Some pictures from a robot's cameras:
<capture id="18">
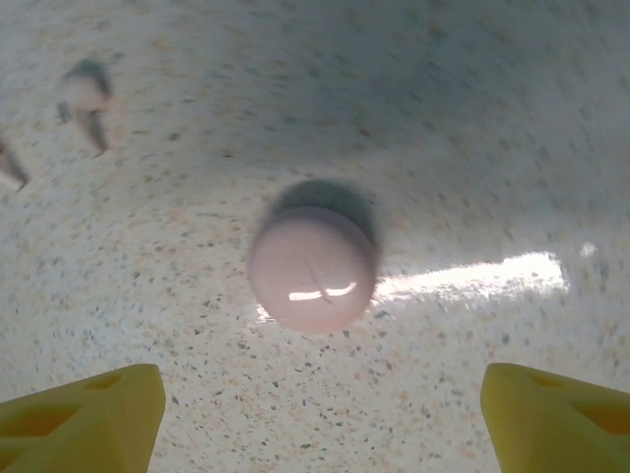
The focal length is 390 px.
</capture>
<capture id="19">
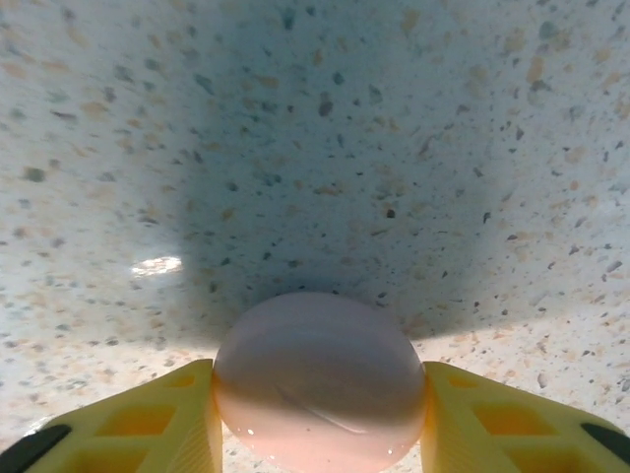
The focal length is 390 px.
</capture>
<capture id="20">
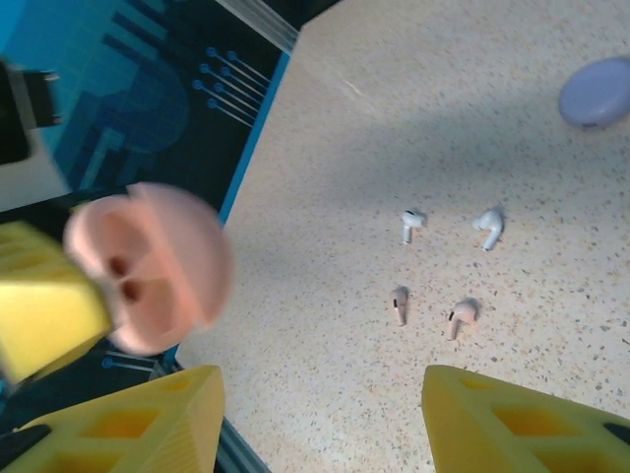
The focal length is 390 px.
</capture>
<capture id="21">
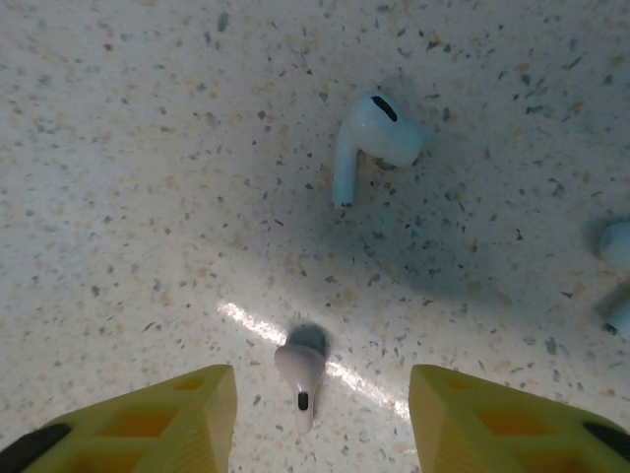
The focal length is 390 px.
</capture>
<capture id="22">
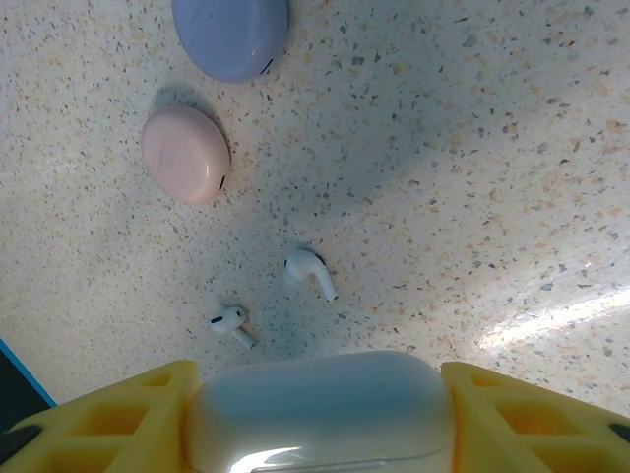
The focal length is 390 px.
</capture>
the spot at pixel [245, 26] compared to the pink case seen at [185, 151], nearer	spot at pixel [245, 26]
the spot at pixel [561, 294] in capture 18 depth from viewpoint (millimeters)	137
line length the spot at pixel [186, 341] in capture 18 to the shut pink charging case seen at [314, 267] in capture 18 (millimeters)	90
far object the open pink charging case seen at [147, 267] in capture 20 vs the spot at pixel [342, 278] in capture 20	spot at pixel [342, 278] in capture 20
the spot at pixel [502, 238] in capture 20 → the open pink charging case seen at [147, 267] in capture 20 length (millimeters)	270
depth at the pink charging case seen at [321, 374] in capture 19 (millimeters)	80
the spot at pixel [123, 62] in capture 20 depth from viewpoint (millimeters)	680
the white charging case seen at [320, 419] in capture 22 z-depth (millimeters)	75
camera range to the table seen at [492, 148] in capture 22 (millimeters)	137
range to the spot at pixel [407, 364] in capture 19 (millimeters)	83
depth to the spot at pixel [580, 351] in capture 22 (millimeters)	153
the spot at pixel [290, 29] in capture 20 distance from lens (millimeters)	823
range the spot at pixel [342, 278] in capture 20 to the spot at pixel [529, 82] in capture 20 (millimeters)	256
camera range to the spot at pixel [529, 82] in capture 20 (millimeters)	329
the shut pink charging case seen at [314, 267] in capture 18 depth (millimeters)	137
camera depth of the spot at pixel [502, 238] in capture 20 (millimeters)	300
